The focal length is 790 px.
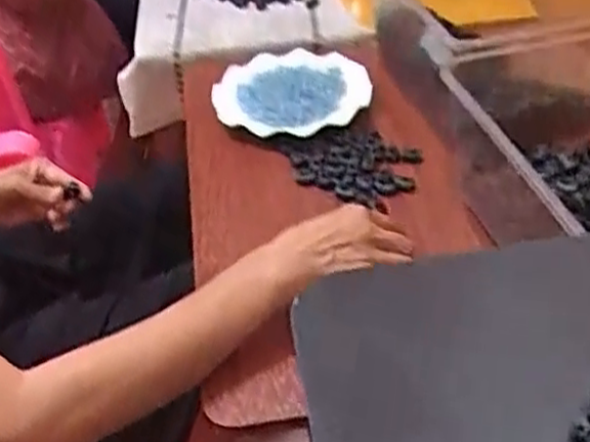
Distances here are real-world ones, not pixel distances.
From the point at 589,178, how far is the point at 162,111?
27.23 inches

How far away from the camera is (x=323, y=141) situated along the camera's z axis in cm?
89.4

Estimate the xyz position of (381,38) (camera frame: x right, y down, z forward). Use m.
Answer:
(0.119, -0.252, 1.091)

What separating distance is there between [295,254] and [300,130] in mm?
321

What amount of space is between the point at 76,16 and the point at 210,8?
9.79 inches

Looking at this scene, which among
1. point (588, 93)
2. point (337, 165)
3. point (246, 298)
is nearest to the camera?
point (246, 298)

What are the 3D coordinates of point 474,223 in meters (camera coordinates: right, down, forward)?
(0.185, 0.003, 0.812)

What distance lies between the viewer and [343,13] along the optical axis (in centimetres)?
127.4

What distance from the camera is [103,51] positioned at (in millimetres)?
1318

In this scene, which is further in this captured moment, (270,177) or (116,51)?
(116,51)

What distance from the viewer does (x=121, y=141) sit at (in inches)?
50.75

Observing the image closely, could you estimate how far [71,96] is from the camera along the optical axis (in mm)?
1340

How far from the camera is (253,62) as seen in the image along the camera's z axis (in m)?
1.034

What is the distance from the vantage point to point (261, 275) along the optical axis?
60.1cm

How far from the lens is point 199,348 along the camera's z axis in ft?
2.061

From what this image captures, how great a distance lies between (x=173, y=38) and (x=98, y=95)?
0.541 ft

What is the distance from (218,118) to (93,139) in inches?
17.48

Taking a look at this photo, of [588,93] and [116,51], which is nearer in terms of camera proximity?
[588,93]

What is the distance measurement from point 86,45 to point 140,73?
155mm

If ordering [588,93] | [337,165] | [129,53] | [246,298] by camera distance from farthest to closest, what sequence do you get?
[129,53] > [588,93] > [337,165] > [246,298]

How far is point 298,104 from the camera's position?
955mm

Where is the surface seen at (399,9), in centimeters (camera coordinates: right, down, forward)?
(12.9, -26.0, 97.2)

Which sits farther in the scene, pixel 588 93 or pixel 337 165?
pixel 588 93
